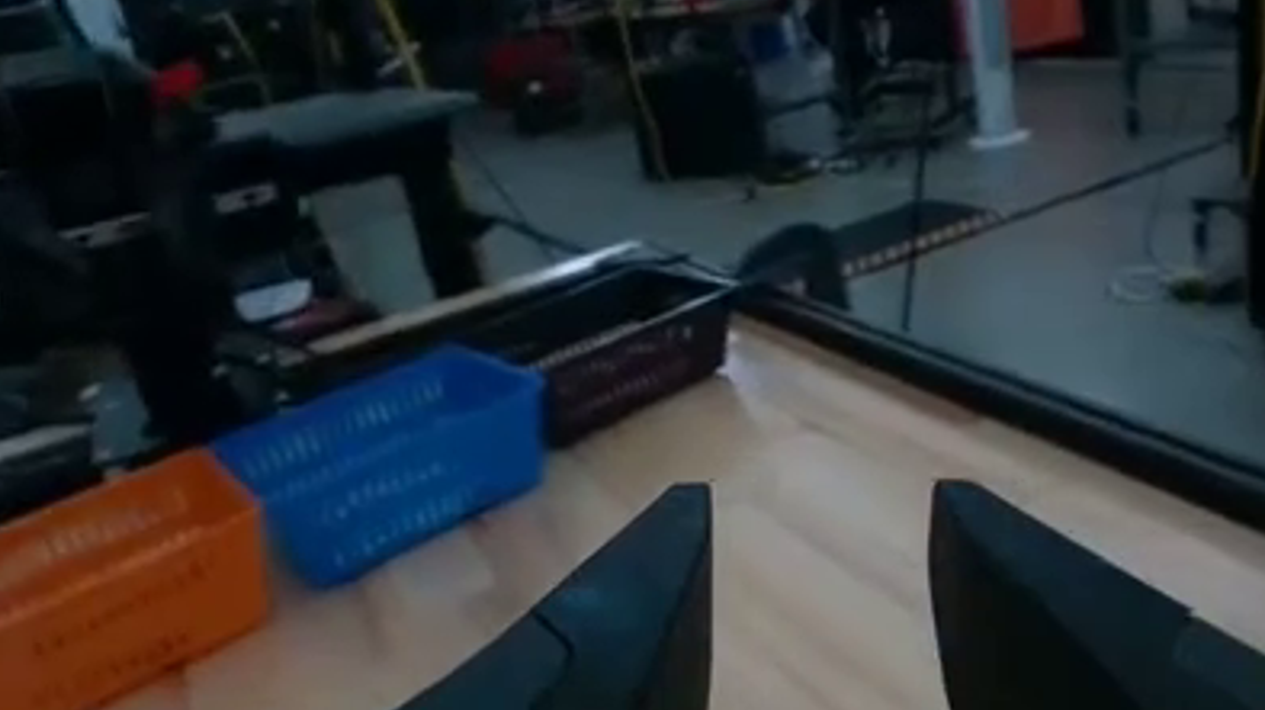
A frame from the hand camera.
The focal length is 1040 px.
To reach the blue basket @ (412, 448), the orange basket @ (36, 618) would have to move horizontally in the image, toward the right.
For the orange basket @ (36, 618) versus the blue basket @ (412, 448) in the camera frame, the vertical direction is down.
